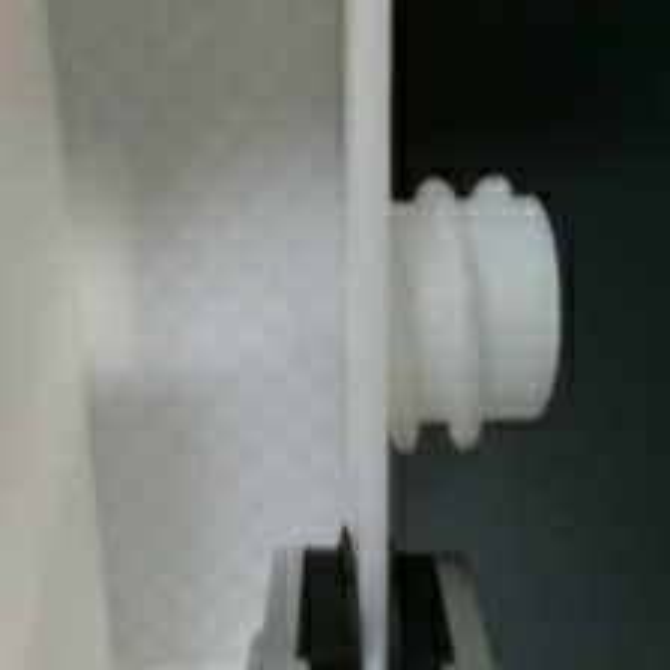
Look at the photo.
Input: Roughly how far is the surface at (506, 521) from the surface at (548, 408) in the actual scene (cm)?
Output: About 2.0cm.
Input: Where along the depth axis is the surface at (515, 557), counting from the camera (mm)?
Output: About 128mm.
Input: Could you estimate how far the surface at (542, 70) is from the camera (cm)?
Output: About 10.7cm.
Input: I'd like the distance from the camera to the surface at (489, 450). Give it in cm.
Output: About 12.2cm.
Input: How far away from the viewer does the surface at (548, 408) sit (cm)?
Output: About 12.1cm.
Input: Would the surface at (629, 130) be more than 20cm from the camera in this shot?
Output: No.
